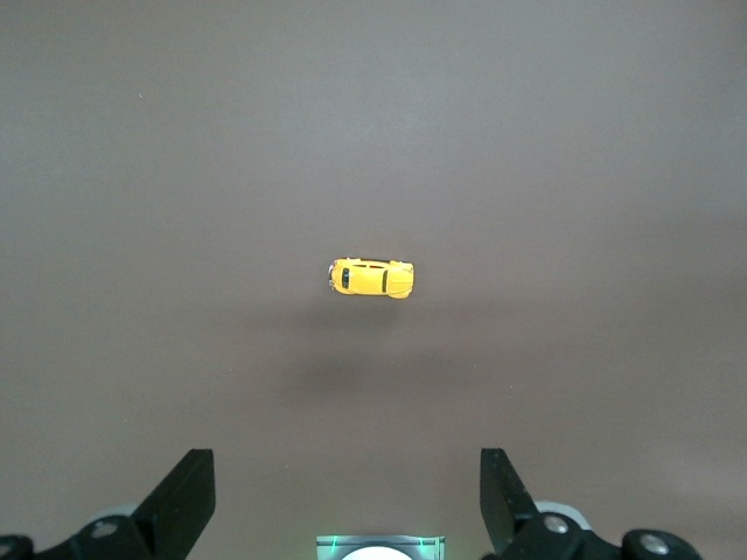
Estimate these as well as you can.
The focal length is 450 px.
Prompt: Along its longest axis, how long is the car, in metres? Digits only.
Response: 0.109

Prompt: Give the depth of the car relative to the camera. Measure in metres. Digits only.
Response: 0.568

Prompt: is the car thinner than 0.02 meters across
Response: no

